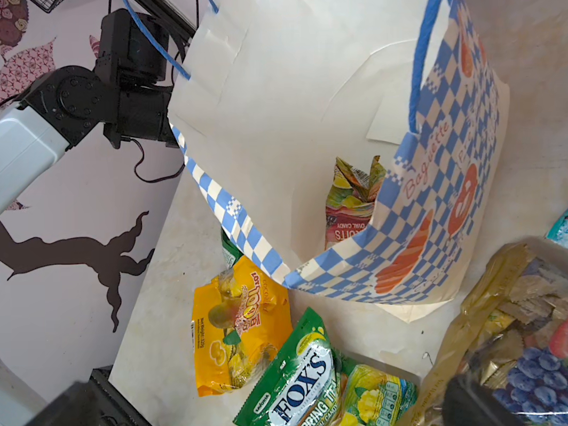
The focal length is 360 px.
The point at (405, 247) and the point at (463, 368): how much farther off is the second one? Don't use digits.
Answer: Three inches
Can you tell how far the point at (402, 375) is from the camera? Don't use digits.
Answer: Sixteen inches
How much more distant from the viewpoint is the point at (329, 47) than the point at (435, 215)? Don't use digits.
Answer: Eight inches
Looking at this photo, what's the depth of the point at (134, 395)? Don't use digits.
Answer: Twenty-six inches
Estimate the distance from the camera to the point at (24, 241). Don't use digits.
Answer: Twenty-five inches
